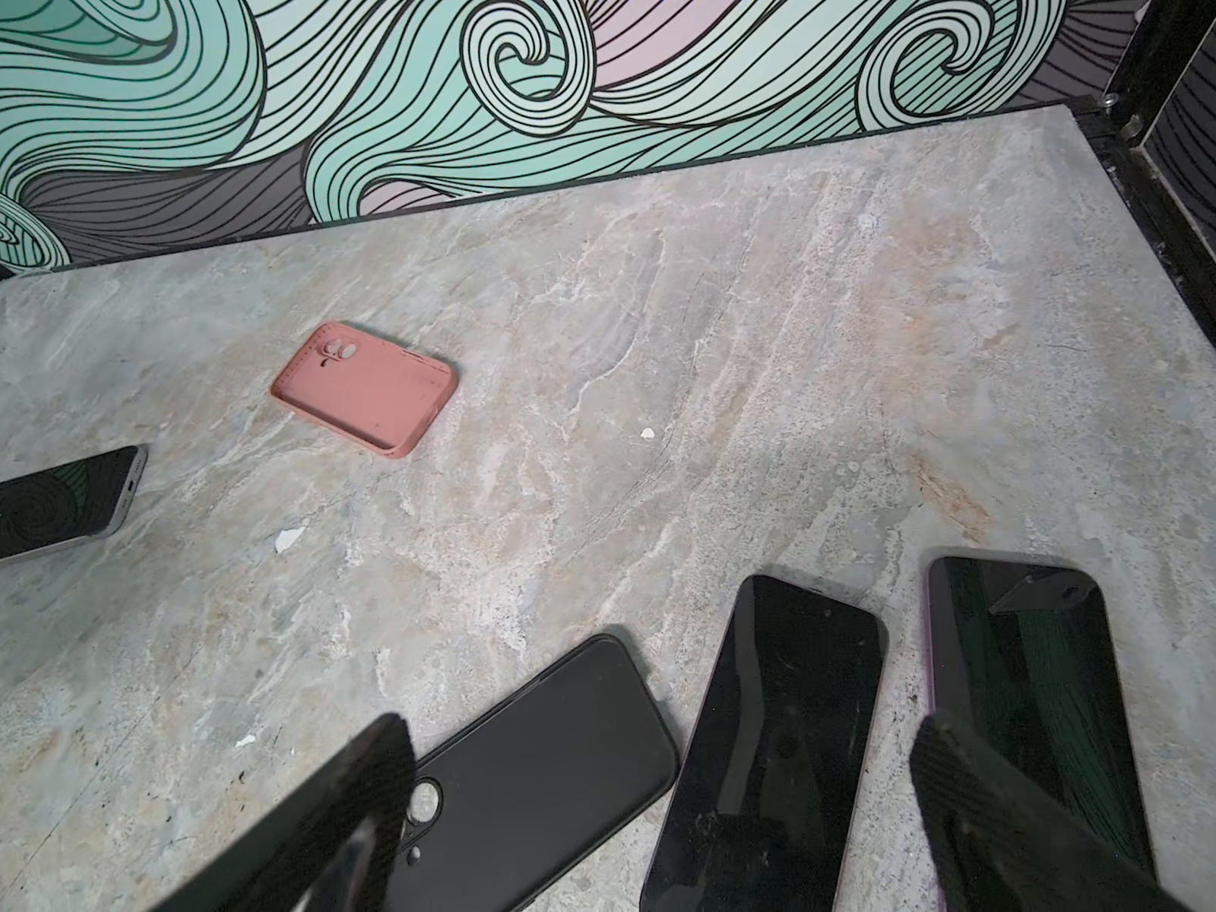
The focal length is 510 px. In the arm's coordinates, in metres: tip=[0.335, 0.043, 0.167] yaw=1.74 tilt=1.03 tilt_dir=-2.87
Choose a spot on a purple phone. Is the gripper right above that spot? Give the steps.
Purple phone: at (1033, 685)
Going straight down, the gripper lands at: (714, 769)
Error right in the image ≈ 0.135 m
Error up in the image ≈ 0.027 m
Image right, in the arm's axes = (cos(yaw), sin(yaw)) = (cos(1.74), sin(1.74)) = (-0.168, 0.986)
Image up, in the arm's axes = (-sin(yaw), cos(yaw)) = (-0.986, -0.168)
Move = error right × image right + error up × image up = 0.135 × (-0.168, 0.986) + 0.027 × (-0.986, -0.168) = (-0.049, 0.129) m
Goal = tip + move = (0.335, 0.043) + (-0.049, 0.129) = (0.286, 0.172) m
Length of the move = √((-0.049)² + 0.129²) = 0.138 m
Lined up (within 0.02 m)? 0.138 ≥ 0.02, so no
